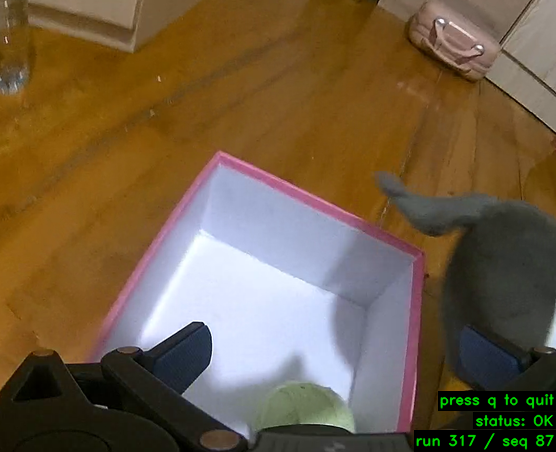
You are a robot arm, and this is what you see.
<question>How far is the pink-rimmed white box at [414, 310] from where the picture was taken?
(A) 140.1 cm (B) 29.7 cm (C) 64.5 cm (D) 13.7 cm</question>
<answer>(B) 29.7 cm</answer>
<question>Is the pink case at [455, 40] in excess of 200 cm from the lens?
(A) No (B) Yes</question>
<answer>(A) No</answer>
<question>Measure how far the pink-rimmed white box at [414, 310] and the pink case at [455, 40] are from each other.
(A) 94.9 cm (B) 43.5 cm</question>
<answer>(A) 94.9 cm</answer>
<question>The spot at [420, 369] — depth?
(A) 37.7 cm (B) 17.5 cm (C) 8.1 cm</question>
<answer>(A) 37.7 cm</answer>
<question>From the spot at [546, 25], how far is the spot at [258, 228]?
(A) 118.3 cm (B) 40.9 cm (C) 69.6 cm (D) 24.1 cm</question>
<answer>(A) 118.3 cm</answer>
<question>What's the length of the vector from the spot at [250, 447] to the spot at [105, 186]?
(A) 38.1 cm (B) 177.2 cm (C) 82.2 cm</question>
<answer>(A) 38.1 cm</answer>
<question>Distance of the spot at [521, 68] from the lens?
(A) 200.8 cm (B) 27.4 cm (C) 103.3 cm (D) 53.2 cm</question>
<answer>(C) 103.3 cm</answer>
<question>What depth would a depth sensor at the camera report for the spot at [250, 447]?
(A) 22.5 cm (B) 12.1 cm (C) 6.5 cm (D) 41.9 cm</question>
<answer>(C) 6.5 cm</answer>
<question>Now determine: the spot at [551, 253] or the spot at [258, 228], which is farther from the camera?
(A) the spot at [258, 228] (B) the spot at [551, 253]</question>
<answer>(A) the spot at [258, 228]</answer>
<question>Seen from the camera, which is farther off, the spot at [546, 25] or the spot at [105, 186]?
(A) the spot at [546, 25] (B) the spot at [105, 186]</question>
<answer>(A) the spot at [546, 25]</answer>
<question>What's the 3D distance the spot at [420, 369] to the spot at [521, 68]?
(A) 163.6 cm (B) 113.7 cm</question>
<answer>(B) 113.7 cm</answer>
